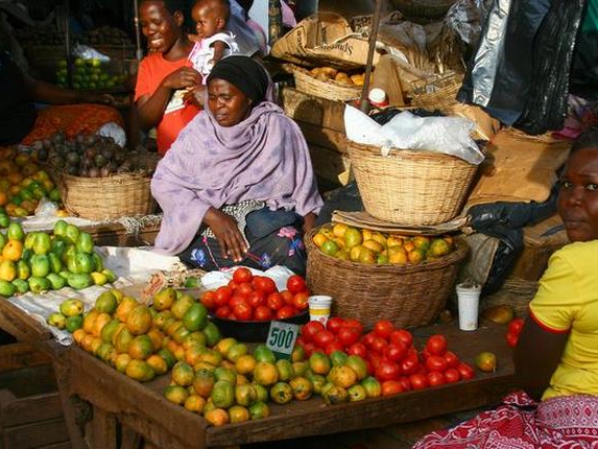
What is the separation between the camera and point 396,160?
3994 mm

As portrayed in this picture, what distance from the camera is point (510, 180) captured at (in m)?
4.40

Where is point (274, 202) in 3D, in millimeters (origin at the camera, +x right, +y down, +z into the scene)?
(-132, -124, 4778)

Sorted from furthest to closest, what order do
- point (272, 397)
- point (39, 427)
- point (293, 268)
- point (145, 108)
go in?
point (145, 108) → point (293, 268) → point (39, 427) → point (272, 397)

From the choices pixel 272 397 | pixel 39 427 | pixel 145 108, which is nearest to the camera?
pixel 272 397

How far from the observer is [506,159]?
440cm

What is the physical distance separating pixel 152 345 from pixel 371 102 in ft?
8.24

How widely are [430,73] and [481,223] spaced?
1637 millimetres

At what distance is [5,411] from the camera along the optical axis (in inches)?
142

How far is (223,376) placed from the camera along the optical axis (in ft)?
9.81

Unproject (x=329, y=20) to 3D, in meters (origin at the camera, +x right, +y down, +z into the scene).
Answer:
(0.21, -1.44, 6.09)

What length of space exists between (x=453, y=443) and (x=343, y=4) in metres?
5.36

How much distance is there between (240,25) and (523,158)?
111 inches

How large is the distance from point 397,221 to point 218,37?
2170 millimetres

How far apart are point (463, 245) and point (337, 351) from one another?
1127 millimetres

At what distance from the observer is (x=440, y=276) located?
3.88 meters

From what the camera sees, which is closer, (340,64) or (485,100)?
(485,100)

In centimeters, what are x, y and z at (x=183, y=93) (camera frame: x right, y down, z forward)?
(-75, -85, 563)

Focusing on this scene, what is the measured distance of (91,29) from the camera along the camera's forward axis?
8.67 meters

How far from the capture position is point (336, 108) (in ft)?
18.4

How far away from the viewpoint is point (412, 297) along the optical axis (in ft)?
12.6

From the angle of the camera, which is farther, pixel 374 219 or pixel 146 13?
pixel 146 13

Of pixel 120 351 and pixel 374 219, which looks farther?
pixel 374 219
